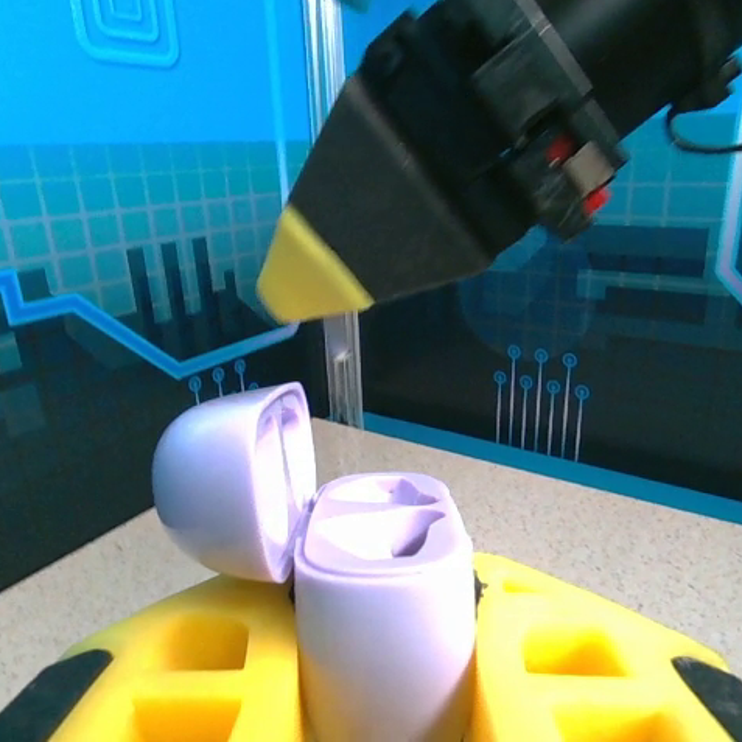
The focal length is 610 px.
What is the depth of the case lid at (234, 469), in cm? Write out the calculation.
Real size ≈ 2.0 cm
Endpoints: (234, 395), (234, 576)
Size in the image = 576 - 395 = 181 px
Depth = focal length * real size / size in the image = 610 * 2.0 / 181 = 6.7 cm
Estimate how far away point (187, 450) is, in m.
0.066
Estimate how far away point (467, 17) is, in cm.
13.0
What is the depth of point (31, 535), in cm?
59.3
